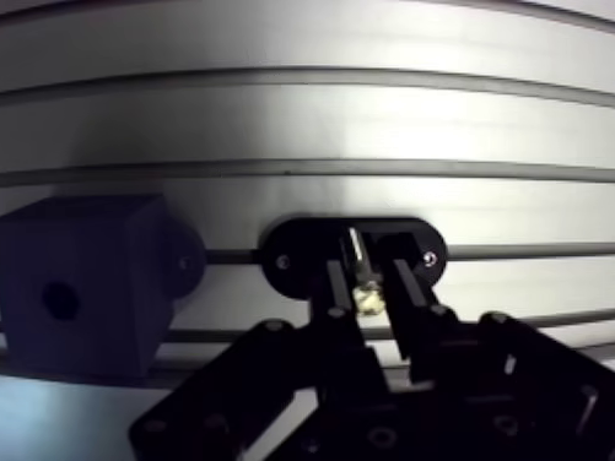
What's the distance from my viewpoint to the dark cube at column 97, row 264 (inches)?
7.4
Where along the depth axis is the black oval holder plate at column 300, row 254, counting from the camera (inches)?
9.9
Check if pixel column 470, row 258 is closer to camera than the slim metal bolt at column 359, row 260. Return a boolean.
false
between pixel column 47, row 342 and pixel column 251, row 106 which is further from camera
pixel column 251, row 106
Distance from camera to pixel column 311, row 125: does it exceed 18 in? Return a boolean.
false
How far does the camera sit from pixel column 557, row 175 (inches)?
10.6
